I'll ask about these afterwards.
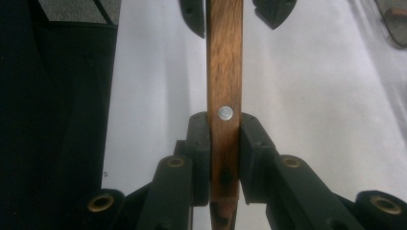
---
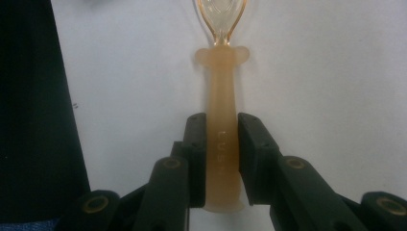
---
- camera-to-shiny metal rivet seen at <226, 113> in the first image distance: 82 millimetres.
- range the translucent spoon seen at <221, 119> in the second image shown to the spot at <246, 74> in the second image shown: 42 millimetres.
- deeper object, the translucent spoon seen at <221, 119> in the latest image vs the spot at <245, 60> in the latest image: The spot at <245, 60> in the latest image.
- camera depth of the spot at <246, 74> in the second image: 115 millimetres.
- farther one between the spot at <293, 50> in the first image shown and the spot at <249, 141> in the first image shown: The spot at <293, 50> in the first image shown.
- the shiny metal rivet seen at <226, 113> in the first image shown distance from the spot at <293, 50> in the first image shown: 125 millimetres.
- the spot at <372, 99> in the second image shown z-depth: 114 millimetres.
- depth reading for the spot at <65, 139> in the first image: 150 millimetres.
